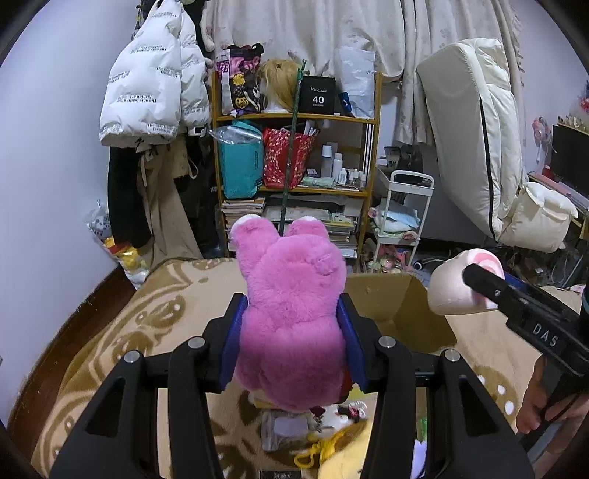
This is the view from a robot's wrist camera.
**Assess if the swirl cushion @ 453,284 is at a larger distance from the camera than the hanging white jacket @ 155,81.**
no

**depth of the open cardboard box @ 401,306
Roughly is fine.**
34 centimeters

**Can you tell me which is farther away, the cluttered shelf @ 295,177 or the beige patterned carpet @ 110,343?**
the cluttered shelf

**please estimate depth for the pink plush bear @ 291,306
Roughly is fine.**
10 centimeters

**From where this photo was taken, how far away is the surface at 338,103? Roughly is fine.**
85 centimeters

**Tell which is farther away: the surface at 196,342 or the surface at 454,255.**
the surface at 454,255

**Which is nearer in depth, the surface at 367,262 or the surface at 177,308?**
the surface at 177,308

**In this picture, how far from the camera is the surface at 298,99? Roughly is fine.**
76 centimeters

